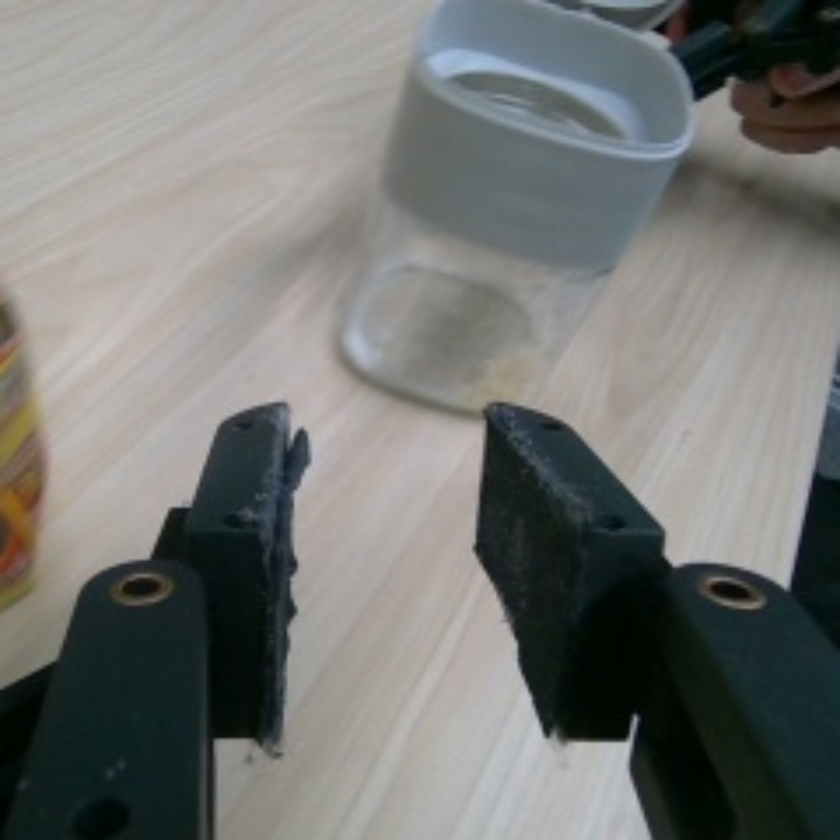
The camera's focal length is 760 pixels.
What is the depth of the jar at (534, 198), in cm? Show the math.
Physical size ≈ 6.8 cm
Opposite edges: (386, 155), (638, 228)
Apparent size = √((638 - 386)² + (228 - 155)²) = 262 px
Distance from the camera = focal length · physical size / apparent size = 760 · 6.8 / 262 = 19.7 cm
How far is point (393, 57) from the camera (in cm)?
41.1
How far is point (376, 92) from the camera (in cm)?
38.5
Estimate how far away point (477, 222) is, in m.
0.195
